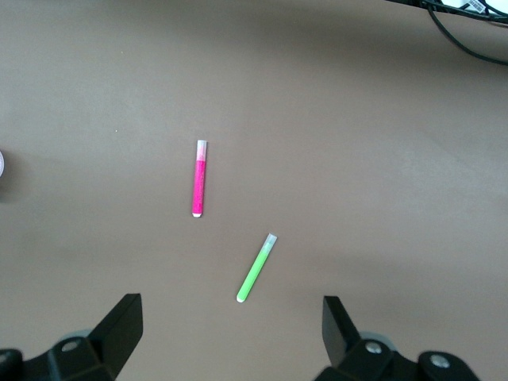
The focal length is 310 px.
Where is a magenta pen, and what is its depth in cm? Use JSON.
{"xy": [198, 196], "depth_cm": 53.3}
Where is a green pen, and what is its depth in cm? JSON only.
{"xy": [268, 244], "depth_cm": 53.7}
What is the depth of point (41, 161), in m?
0.541
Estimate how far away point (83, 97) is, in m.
0.535
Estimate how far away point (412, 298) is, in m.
0.545
